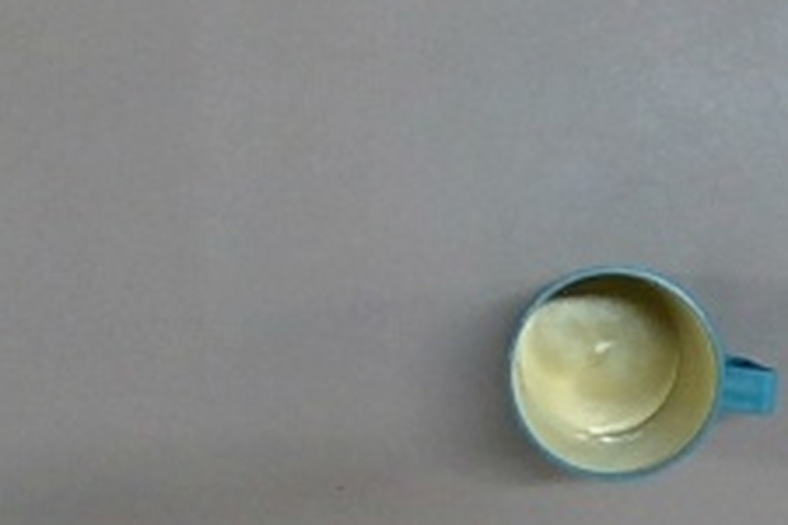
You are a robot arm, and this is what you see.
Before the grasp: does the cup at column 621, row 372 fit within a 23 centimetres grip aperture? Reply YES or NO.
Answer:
YES
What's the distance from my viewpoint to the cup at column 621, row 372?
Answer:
0.609 metres
